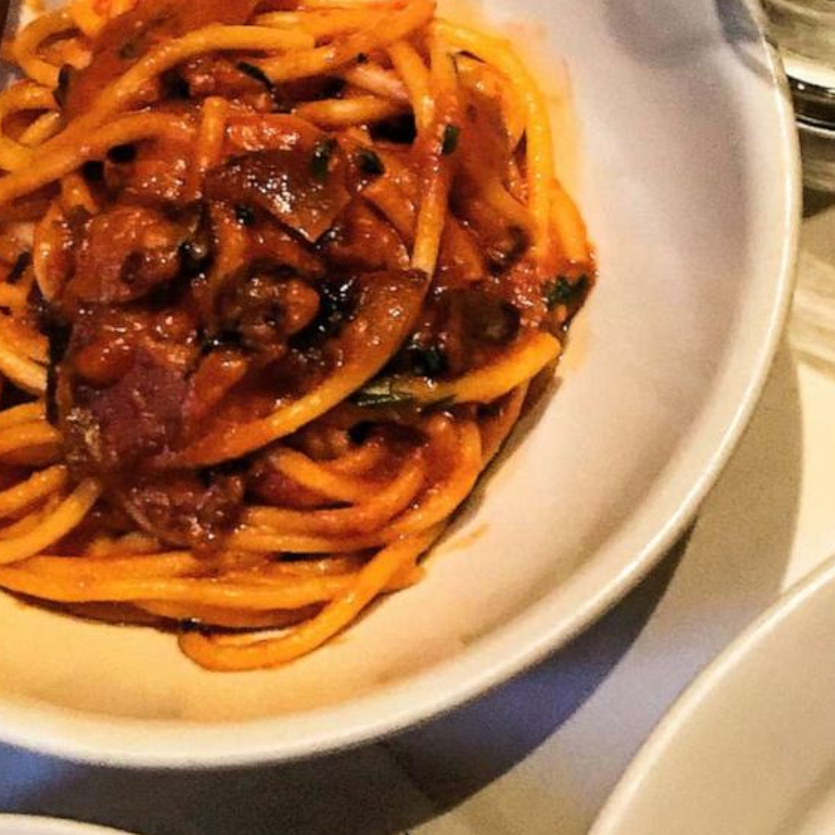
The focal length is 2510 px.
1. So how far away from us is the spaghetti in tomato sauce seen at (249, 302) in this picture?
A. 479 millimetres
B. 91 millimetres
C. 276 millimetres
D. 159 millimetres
A
